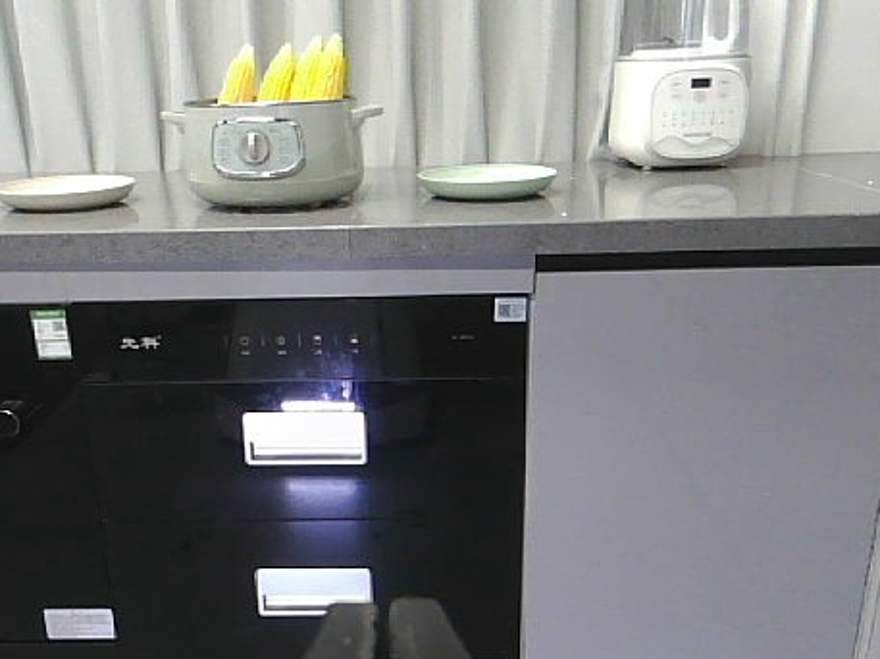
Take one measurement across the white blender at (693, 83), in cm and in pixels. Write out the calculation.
Actual size: about 21.2 cm
Edge pixels: (613, 83), (748, 83)
Size in the image = 748 - 613 = 135 px
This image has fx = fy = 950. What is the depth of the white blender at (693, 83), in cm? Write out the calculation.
Depth = focal length * actual size / size in the image = 950 * 21.2 / 135 = 149.2 cm
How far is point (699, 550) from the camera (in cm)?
132.0
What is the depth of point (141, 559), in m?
1.377
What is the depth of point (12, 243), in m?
1.194
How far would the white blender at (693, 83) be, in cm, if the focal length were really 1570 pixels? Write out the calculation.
Depth = focal length * actual size / size in the image = 1570 * 21.2 / 135 = 246.5 cm
